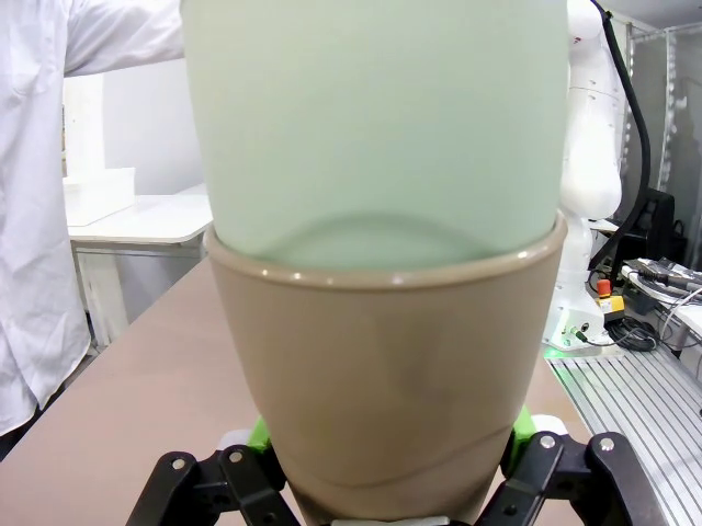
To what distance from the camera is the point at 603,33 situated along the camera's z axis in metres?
0.525

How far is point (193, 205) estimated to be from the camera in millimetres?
1355

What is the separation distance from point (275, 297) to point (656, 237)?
3280 mm

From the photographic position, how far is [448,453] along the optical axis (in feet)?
0.265

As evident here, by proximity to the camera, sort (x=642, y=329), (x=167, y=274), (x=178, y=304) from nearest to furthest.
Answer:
(x=178, y=304)
(x=642, y=329)
(x=167, y=274)

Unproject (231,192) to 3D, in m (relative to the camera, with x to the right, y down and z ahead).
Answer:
(-0.021, -0.013, 0.065)

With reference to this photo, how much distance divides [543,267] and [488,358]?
20 mm

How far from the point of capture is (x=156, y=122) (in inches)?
81.36

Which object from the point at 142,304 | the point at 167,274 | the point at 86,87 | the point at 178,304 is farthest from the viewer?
the point at 167,274

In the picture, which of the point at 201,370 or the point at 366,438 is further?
the point at 201,370

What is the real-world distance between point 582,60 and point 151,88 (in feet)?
7.302

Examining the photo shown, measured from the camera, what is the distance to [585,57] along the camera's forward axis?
55.0 cm

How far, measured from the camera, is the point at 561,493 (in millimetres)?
83

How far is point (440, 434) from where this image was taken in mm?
77

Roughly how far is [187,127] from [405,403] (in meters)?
2.872

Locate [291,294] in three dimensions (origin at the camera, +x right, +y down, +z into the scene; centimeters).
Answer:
(-1.0, 0.4, 6.4)

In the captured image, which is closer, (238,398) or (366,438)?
(366,438)

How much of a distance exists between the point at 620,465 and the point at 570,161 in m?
0.726

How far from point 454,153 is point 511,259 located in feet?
0.069

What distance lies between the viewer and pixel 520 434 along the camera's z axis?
9.9cm

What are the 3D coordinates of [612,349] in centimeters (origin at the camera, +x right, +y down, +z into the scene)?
(60.4, 18.4, 77.4)

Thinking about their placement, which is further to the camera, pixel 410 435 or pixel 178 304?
pixel 178 304

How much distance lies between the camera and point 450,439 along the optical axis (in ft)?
0.258
